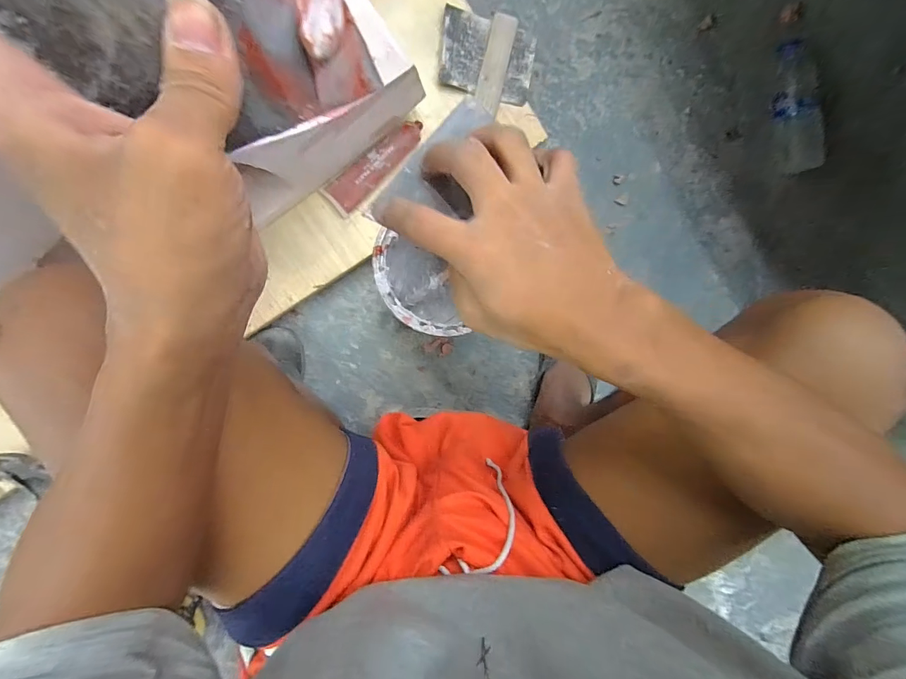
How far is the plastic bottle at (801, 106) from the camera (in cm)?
73.7
